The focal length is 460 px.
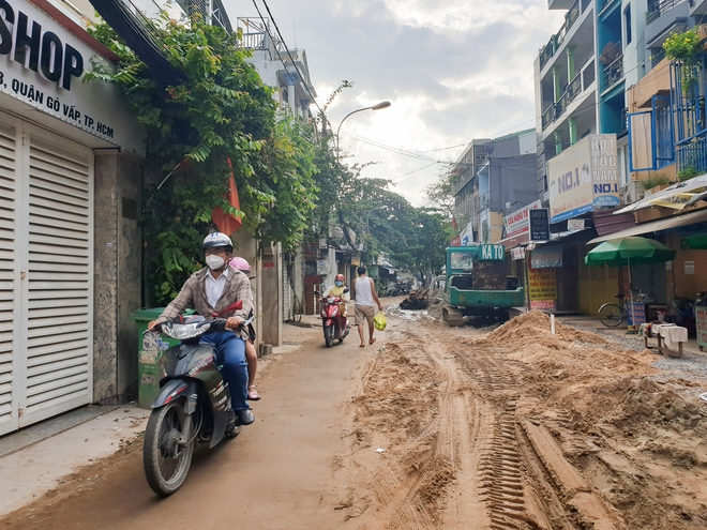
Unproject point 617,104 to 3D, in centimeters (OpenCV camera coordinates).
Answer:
(952, -579, 1664)

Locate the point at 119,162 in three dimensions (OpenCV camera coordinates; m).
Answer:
(-2.88, -1.27, 5.68)

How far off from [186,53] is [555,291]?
1683 cm

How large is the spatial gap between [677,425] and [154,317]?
5101 millimetres

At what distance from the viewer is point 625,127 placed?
1634cm

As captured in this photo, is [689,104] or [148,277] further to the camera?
[689,104]

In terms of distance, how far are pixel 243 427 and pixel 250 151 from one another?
3.81m

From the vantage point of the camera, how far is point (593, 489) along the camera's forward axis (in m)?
3.04

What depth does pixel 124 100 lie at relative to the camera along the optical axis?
5648mm

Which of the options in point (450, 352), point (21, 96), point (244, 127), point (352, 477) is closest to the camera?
point (352, 477)

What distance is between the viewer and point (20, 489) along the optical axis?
3287 mm

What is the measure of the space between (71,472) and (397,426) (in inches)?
112

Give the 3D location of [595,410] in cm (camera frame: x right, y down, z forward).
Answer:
(240, 145, 458)

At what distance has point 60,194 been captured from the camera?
5020 mm

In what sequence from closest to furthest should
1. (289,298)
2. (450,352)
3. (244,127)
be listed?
(244,127)
(450,352)
(289,298)

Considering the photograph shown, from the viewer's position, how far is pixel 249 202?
691 cm

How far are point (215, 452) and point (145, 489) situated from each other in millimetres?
794

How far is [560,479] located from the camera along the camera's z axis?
3221mm

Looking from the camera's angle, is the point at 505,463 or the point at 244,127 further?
the point at 244,127

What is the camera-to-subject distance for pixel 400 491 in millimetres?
3199

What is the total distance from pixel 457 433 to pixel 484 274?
42.9 feet

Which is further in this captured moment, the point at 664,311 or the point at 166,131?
the point at 664,311

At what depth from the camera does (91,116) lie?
5082mm
